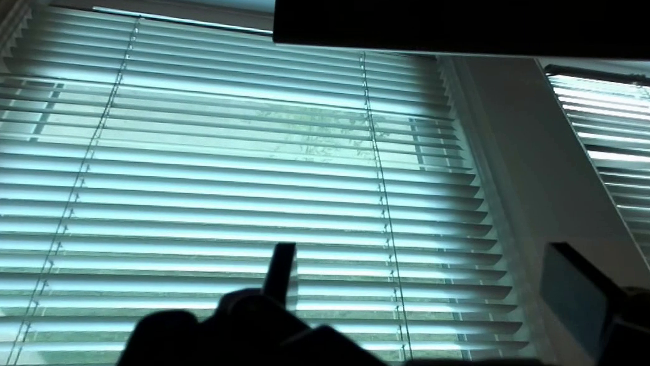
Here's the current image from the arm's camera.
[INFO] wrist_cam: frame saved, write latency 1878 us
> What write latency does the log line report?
1878 us
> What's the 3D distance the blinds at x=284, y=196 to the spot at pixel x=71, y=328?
23.5 centimeters
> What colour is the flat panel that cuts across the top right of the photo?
The panel is black.
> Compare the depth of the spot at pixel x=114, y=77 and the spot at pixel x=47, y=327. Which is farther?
the spot at pixel x=114, y=77
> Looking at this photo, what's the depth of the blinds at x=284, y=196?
51.2 centimeters
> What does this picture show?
It shows windows covered by horizontal slatted blinds with daylight coming through, seen from below, with dark silhouetted shapes along the bottom and a dark panel at the top right.
